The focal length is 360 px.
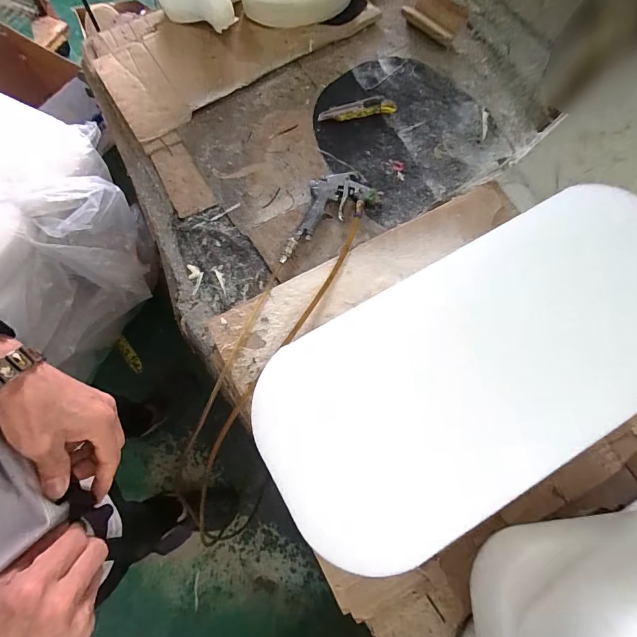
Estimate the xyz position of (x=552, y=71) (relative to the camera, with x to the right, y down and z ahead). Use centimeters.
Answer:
(49.5, -52.5, 80.3)

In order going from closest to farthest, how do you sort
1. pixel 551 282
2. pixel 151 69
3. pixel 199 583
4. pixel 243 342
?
pixel 551 282
pixel 243 342
pixel 151 69
pixel 199 583

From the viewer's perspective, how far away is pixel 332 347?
334 mm

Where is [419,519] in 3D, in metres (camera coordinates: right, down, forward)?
(0.080, 0.162, 0.299)

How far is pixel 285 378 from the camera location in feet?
1.067

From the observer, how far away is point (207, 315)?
661 mm

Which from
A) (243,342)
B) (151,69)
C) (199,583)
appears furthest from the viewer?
(199,583)

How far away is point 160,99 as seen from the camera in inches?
29.06

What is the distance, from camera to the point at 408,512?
30.2 cm

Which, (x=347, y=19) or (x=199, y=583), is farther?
(x=199, y=583)

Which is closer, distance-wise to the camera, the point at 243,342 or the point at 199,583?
the point at 243,342

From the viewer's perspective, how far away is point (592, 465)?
1.938ft

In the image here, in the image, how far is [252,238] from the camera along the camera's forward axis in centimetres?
69.1

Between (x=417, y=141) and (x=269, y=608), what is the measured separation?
141.3 cm

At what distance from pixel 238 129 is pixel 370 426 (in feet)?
2.191

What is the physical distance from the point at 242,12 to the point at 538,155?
2.267 feet

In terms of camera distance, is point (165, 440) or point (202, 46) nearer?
point (202, 46)

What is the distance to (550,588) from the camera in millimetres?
379

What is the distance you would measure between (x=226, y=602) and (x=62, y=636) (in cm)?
114.8

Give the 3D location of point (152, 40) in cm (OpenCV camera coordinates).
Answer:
(-37.3, -61.9, 79.0)

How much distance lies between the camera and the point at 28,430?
0.936ft

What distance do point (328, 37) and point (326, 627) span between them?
5.383ft

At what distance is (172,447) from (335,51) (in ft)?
4.199
